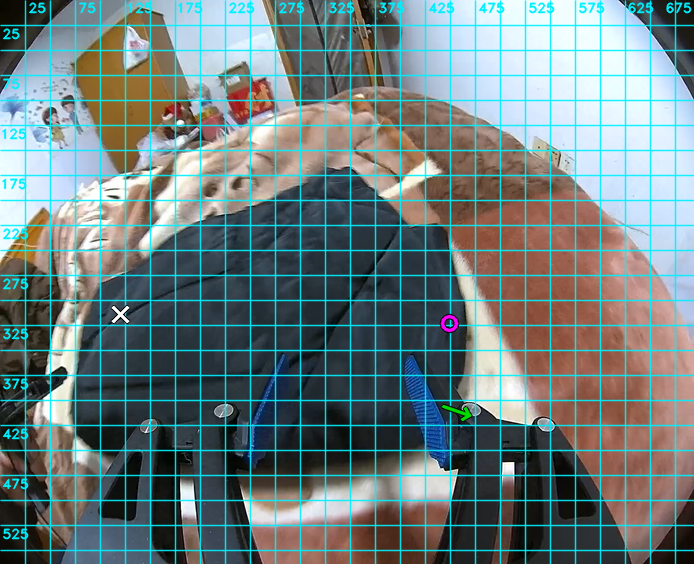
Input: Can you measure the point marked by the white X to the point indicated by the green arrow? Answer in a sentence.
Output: My estimate is 30.7 centimeters.
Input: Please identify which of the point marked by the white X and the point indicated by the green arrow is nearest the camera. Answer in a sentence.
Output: That's the point indicated by the green arrow.
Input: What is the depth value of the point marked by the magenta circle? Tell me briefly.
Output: Roughly 17.0 centimeters.
